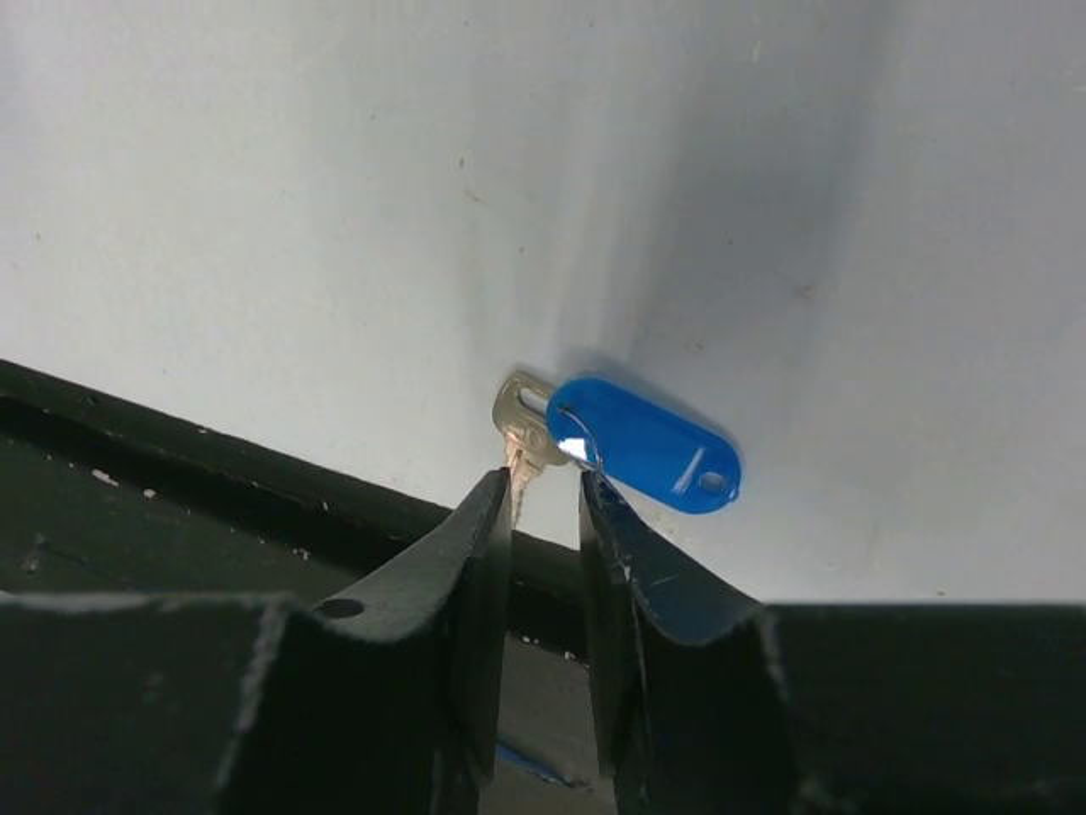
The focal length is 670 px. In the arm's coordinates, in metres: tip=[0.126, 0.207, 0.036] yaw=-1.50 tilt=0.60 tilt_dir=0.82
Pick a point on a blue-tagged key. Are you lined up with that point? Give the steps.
Blue-tagged key: pixel (608, 428)
Spot straight below the gripper: (573, 454)
Gap right in the image ≈ 0.009 m
Gap up in the image ≈ 0.008 m
Image right, in the arm's axes = (cos(yaw), sin(yaw)) = (cos(-1.50), sin(-1.50)) = (0.071, -0.997)
Image up, in the arm's axes = (-sin(yaw), cos(yaw)) = (0.997, 0.071)
Move = gap right × image right + gap up × image up = 0.009 × (0.071, -0.997) + 0.008 × (0.997, 0.071) = (0.009, -0.008) m
Goal = tip + move = (0.126, 0.207) + (0.009, -0.008) = (0.135, 0.199) m
Distance to move = √(0.009² + (-0.008)²) = 0.012 m
Lined up (within 0.02 m)? 0.012 < 0.02, so yes
